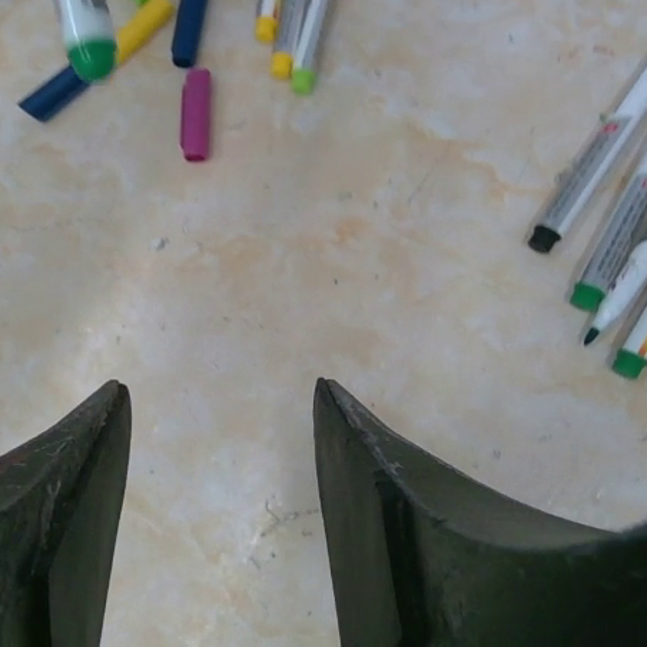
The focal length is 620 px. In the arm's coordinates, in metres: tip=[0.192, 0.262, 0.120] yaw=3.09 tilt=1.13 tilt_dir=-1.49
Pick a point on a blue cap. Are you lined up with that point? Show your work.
Blue cap: pixel (191, 13)
Going straight down, the gripper lands at: (296, 422)
Gap right in the image ≈ -0.043 m
Gap up in the image ≈ 0.187 m
Image right, in the arm's axes = (cos(yaw), sin(yaw)) = (cos(3.09), sin(3.09)) = (-0.999, 0.052)
Image up, in the arm's axes = (-sin(yaw), cos(yaw)) = (-0.052, -0.999)
Move = gap right · image right + gap up · image up = -0.043 · (-0.999, 0.052) + 0.187 · (-0.052, -0.999) = (0.033, -0.189) m
New position = tip + move = (0.192, 0.262) + (0.033, -0.189) = (0.225, 0.073) m
Length of the move = √(0.033² + (-0.189)²) = 0.192 m
Lined up (within 0.02 m)? 0.192 ≥ 0.02, so no
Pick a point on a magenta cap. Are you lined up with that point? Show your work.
Magenta cap: pixel (195, 96)
Going straight down, the gripper lands at: (296, 422)
Gap right in the image ≈ -0.040 m
Gap up in the image ≈ 0.144 m
Image right, in the arm's axes = (cos(yaw), sin(yaw)) = (cos(3.09), sin(3.09)) = (-0.999, 0.052)
Image up, in the arm's axes = (-sin(yaw), cos(yaw)) = (-0.052, -0.999)
Move = gap right · image right + gap up · image up = -0.040 · (-0.999, 0.052) + 0.144 · (-0.052, -0.999) = (0.032, -0.146) m
New position = tip + move = (0.192, 0.262) + (0.032, -0.146) = (0.224, 0.116) m
Length of the move = √(0.032² + (-0.146)²) = 0.149 m
Lined up (within 0.02 m)? 0.149 ≥ 0.02, so no
